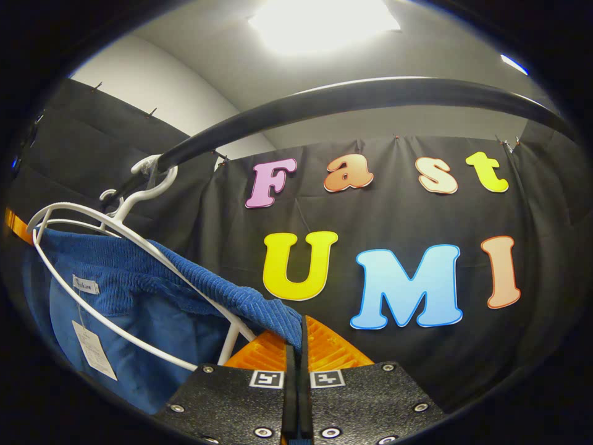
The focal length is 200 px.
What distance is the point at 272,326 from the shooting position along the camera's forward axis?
10.6cm

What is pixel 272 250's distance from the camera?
0.850 meters

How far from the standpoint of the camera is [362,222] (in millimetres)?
731

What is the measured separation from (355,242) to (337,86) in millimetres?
671

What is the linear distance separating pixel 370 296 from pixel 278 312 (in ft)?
1.771

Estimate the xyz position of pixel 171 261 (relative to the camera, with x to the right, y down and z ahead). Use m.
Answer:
(-0.101, 0.035, 0.134)

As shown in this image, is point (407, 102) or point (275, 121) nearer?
point (407, 102)

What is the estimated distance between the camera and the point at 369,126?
2.130 metres

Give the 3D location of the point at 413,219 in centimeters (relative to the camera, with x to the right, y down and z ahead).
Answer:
(43.3, -1.7, 64.2)

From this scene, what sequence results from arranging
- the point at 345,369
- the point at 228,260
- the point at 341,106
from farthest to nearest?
the point at 228,260 > the point at 341,106 > the point at 345,369

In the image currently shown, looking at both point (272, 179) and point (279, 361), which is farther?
point (272, 179)

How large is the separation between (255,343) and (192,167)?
4.918ft

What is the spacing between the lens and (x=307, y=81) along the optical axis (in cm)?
161.5

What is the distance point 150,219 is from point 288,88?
2.031 m

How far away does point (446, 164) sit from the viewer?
2.254 ft

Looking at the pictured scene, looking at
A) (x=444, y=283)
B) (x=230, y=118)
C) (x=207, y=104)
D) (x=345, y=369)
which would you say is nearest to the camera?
(x=345, y=369)

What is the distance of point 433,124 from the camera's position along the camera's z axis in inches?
67.13

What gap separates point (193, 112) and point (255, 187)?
1494 millimetres

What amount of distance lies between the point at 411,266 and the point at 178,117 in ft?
7.218

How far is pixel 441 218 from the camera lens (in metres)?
0.589

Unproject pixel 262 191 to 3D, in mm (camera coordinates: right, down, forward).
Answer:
(-187, -190, 1060)

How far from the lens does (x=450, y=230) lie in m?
0.550

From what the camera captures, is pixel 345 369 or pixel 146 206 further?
pixel 146 206
